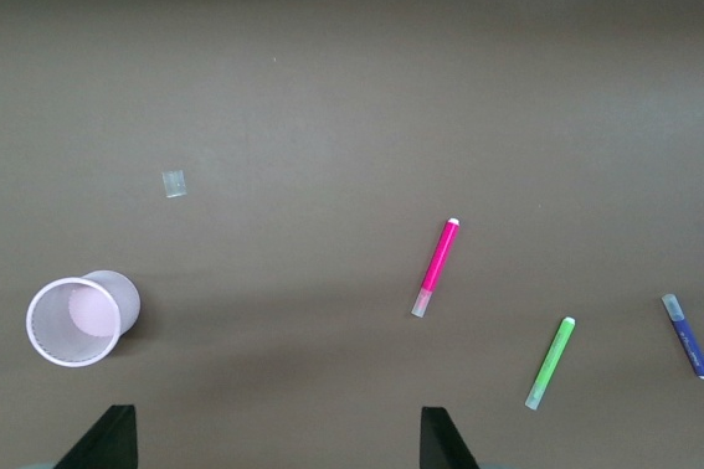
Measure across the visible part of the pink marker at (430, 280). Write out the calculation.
Real size ≈ 13.2 cm
Endpoints: (416, 315), (455, 218)
Size in the image = √((455 - 416)² + (315 - 218)²) = 105 px
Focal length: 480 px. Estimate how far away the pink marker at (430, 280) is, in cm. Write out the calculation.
Distance from the camera = focal length × real size / size in the image = 480 × 13.2 / 105 = 60.3 cm
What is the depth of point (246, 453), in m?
0.598
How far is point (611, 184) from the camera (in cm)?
63.6
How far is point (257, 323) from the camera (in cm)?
59.0
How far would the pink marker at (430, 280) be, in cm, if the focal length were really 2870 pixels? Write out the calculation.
Distance from the camera = focal length × real size / size in the image = 2870 × 13.2 / 105 = 360.8 cm
